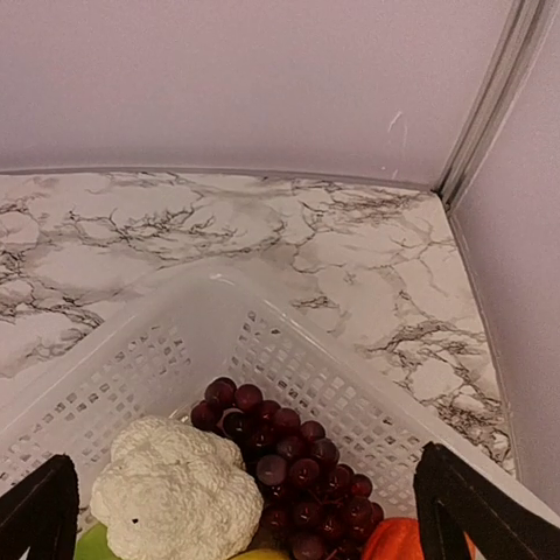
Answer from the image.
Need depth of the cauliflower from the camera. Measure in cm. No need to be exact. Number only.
21

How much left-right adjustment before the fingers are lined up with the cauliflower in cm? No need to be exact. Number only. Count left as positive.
+4

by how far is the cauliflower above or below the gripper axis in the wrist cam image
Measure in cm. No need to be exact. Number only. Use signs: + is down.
+12

